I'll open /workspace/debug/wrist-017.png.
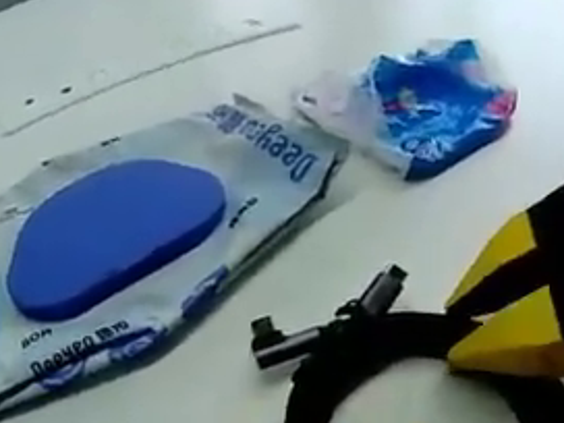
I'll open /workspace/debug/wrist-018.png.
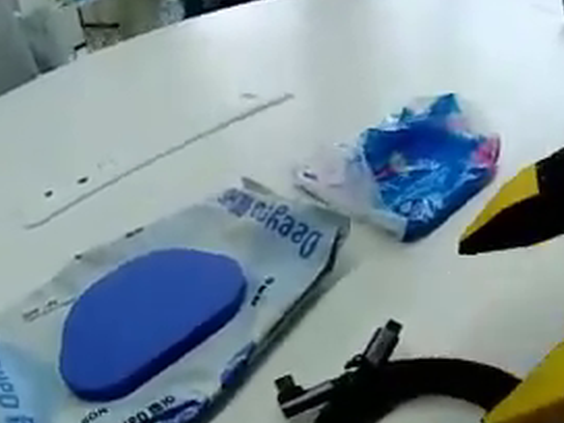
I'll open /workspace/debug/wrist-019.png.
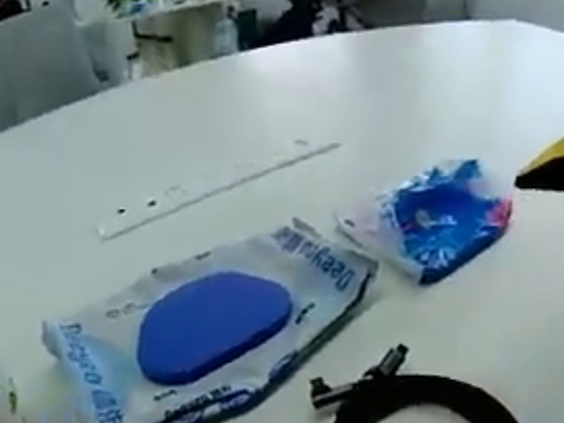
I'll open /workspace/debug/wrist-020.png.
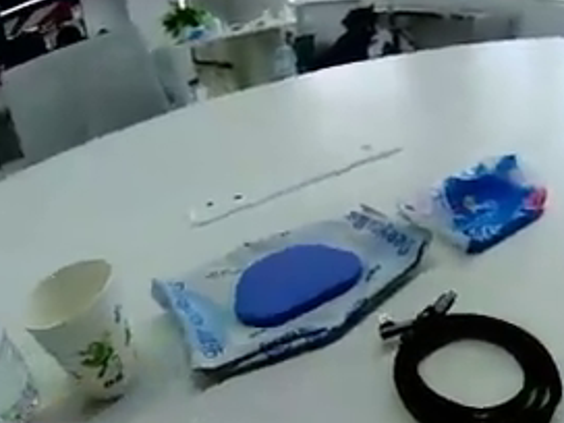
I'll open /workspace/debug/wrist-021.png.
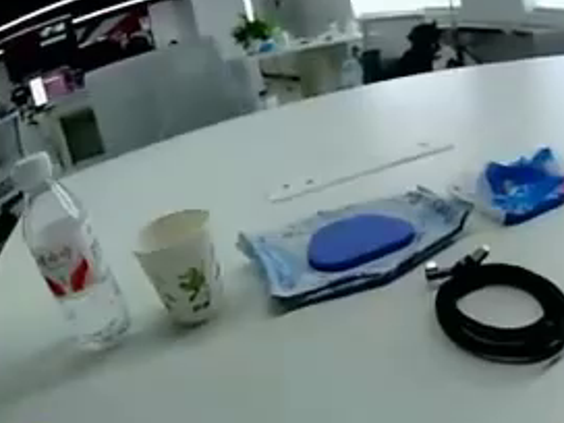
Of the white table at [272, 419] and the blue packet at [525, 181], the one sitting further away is the blue packet.
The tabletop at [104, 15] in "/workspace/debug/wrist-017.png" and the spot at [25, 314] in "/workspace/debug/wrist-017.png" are 465 millimetres apart.
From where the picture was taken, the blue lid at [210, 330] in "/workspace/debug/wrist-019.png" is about 273 millimetres away.
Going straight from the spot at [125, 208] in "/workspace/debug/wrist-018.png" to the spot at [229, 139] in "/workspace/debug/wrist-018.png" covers 116 millimetres.
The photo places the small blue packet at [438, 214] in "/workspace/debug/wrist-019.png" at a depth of 355 millimetres.
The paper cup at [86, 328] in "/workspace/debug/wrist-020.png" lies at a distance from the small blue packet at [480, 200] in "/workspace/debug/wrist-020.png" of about 364 millimetres.
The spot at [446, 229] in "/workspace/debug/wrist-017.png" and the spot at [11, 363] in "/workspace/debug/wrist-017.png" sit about 201 millimetres from each other.
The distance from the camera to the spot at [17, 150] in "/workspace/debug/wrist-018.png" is 463 millimetres.
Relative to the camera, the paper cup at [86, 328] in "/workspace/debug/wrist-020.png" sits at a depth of 247 millimetres.
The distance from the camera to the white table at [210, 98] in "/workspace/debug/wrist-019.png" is 732 millimetres.
